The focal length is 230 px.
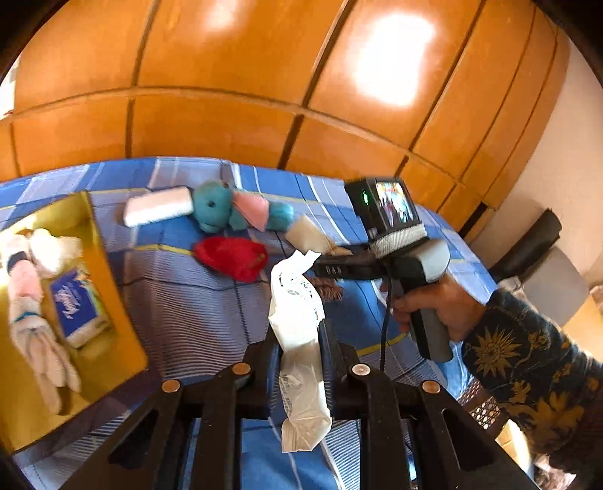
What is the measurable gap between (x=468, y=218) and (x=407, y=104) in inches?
35.75

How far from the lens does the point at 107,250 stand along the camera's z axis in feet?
0.711

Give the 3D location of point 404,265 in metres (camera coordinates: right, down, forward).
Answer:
(0.092, 0.002, 0.189)

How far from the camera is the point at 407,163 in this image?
25.90 inches

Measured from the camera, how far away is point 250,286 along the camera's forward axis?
0.861ft

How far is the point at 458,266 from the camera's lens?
1.790ft

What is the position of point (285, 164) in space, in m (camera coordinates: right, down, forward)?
(-0.036, -0.251, 0.548)

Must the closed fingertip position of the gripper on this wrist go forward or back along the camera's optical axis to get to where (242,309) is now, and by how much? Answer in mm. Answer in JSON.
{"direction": "forward", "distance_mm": 109}

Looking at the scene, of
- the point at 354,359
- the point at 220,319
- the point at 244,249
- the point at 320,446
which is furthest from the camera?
the point at 244,249

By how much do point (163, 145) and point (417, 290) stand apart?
1.759 feet

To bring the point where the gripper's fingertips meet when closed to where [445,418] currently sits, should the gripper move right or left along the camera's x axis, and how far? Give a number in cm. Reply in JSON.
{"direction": "right", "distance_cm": 4.5}

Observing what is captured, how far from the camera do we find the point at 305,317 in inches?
4.12

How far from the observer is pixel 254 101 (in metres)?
0.399

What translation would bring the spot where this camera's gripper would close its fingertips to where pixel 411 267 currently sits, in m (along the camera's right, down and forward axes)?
(0.097, -0.032, 0.055)

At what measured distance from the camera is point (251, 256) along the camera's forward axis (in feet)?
0.843

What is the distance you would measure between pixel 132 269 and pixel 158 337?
0.288 feet

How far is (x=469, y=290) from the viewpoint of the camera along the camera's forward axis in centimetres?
47.9

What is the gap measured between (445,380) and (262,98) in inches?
23.92

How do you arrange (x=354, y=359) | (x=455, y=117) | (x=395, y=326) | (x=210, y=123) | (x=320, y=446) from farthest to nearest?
(x=455, y=117) > (x=210, y=123) > (x=395, y=326) > (x=320, y=446) > (x=354, y=359)

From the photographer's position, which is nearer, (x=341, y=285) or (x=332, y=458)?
(x=332, y=458)

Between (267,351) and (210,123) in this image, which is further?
(210,123)

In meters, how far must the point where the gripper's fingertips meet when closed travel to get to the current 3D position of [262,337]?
0.108

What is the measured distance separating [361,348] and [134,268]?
27.6 cm

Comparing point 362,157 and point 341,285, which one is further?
point 362,157

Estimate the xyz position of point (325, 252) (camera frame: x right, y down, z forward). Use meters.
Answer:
(0.037, -0.015, 0.326)

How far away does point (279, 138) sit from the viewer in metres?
0.490

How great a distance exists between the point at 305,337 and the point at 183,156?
50.6 cm
